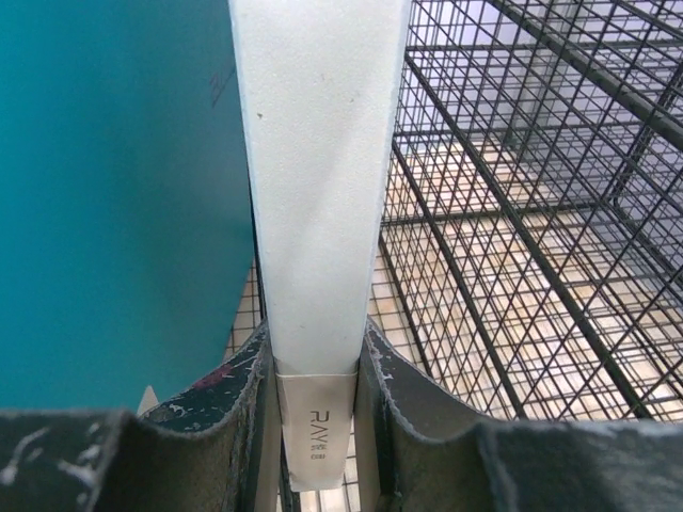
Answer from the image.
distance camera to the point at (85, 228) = 158 millimeters
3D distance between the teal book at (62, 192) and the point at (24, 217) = 16 millimeters
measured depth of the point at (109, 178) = 166 millimeters
